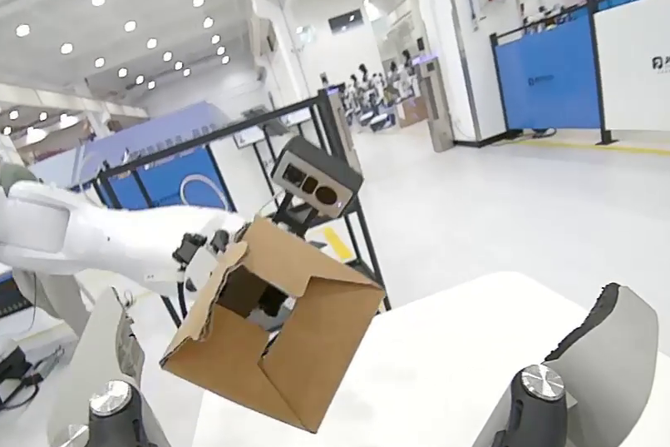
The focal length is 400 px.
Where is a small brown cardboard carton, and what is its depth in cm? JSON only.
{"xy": [288, 379], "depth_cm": 19.5}
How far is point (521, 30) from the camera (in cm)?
367.2
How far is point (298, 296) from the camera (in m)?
0.198
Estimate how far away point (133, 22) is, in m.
5.217
